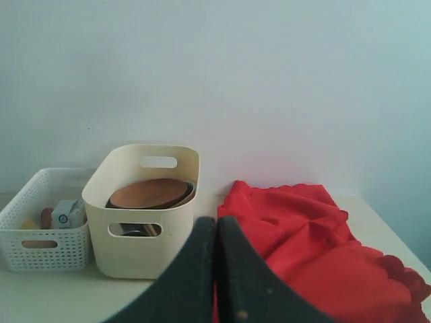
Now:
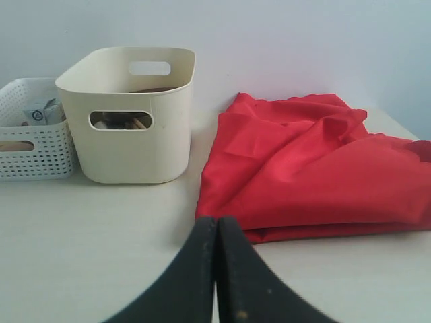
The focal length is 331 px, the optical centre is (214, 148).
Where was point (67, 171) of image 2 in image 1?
[83, 264]
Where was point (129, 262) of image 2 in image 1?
out of view
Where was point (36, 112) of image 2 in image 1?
[62, 216]
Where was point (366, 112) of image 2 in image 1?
[347, 213]
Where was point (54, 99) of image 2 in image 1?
[77, 202]
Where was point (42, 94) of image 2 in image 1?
[62, 182]
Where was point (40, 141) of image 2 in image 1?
[63, 241]
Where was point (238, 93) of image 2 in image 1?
[235, 181]
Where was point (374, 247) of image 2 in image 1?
out of view
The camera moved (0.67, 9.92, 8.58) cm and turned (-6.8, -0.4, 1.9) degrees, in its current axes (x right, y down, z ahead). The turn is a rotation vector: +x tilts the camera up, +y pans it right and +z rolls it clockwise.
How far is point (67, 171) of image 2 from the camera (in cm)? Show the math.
Match in image 1: (83, 264)
Lens distortion: small
With the camera's turn undone = (83, 264) rotated by (6.8, 0.4, -1.9) degrees = (93, 225)
Shift in y = 225 − 171 = 54 px
Pixels from centre = 225 − 148 = 77 px
Depth = (focal length × move down − pixels from centre × move ahead) / shift = (331 × 9.92 − 77 × 8.58) / 54 = (3283.52 − 660.66) / 54 = 2622.86 / 54 = 48.6 cm
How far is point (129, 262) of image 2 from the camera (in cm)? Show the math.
Match in image 1: out of view, so can't triangulate
Depth by eye ≈ 35.5 cm
